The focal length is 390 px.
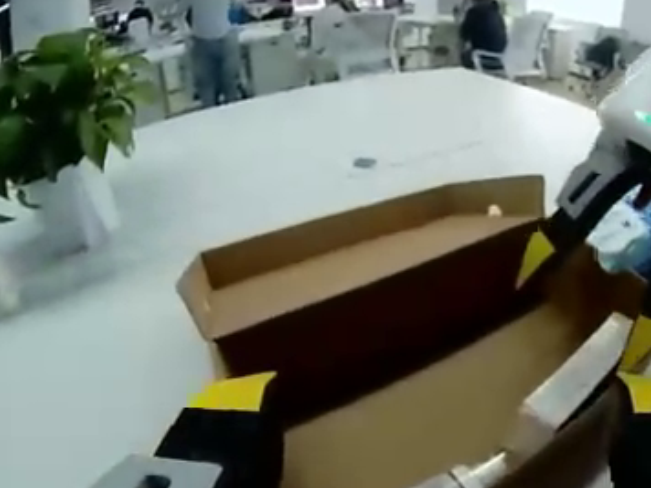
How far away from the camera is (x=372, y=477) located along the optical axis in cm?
23.1

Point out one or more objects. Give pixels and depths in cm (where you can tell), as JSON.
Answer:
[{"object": "white tabletop", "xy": [110, 287], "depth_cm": 43.8}, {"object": "box", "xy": [384, 360], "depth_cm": 29.8}, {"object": "plant", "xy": [37, 123]}, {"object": "flat white packet", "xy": [573, 382], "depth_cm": 19.6}]

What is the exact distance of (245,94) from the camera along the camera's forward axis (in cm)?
308.3

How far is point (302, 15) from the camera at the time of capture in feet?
9.840

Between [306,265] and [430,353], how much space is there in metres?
0.141

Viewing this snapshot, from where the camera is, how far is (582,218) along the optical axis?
8.11 inches

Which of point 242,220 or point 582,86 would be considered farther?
point 582,86

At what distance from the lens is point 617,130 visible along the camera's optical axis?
13.5 cm

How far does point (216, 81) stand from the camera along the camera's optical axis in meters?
2.644

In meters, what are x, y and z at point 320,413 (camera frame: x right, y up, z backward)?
(-0.010, -0.129, -0.280)

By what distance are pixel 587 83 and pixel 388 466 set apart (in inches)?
186.87

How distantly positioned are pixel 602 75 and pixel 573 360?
4687 mm

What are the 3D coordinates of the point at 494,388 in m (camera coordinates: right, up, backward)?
(0.125, -0.116, -0.268)

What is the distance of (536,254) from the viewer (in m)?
0.234

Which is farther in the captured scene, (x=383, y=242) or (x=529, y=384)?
(x=383, y=242)

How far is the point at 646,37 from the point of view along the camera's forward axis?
295.2 centimetres

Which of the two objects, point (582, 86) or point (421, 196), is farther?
point (582, 86)

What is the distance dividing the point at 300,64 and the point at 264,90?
1.226 ft
